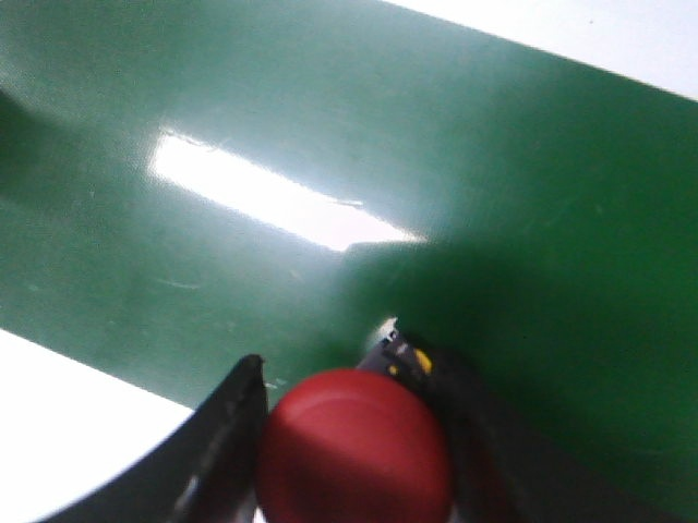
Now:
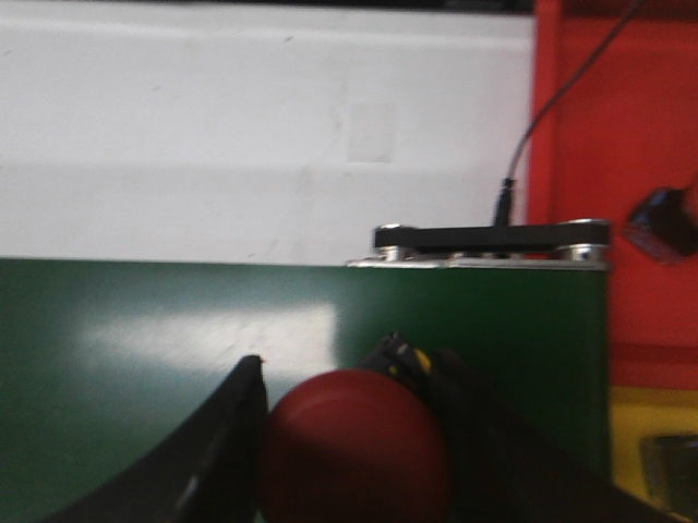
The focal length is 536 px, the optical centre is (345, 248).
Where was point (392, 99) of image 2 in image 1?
out of view
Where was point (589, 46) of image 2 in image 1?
out of view
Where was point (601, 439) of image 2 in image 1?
out of view
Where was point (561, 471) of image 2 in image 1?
on the gripper
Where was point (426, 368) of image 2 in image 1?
on the gripper
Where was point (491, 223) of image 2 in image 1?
out of view
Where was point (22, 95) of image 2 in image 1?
out of view
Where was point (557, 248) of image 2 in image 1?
out of view
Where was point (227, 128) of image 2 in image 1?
out of view
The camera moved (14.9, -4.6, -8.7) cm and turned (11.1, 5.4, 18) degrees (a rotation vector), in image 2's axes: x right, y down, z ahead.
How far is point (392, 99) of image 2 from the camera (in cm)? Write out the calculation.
In image 1: out of view, so can't triangulate
Depth ~ 35.7 cm
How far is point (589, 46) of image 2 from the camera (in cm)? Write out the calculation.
In image 1: out of view, so can't triangulate
Depth ~ 35.3 cm
